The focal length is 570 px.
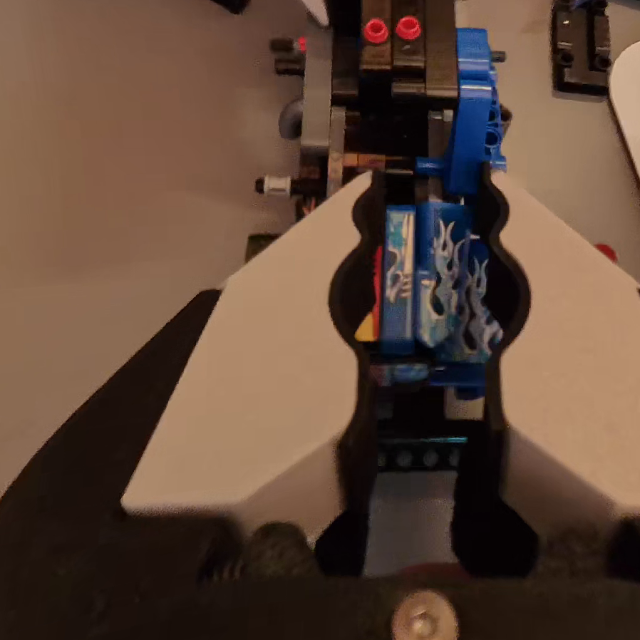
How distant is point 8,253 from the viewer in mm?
224

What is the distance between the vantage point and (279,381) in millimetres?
82

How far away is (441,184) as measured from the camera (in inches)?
5.83

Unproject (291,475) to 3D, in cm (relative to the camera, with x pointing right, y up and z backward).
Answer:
(-0.2, -1.7, -7.1)

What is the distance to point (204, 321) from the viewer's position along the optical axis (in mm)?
93

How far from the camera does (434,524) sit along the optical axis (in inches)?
7.55

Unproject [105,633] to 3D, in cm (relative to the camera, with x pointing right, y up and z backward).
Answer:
(-1.7, -2.6, -5.8)

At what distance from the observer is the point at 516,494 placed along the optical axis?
7.5 cm

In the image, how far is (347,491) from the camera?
78mm

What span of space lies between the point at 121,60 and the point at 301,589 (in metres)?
0.235

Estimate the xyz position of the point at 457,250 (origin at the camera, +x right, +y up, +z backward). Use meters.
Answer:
(0.036, 0.018, -0.142)

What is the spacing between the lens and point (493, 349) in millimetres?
139

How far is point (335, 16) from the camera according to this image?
0.155 metres
